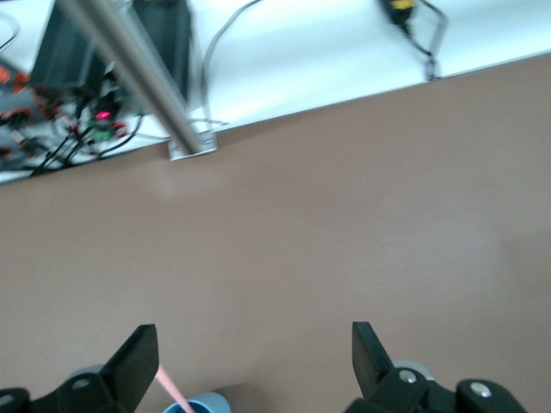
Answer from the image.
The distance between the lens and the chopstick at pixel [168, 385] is 36.8 centimetres.
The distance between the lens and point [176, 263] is 54.1 centimetres.
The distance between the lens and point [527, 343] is 45.9 centimetres.
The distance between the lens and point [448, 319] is 47.9 centimetres.
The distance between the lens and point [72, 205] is 59.1 centimetres.
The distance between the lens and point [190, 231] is 55.6 centimetres.
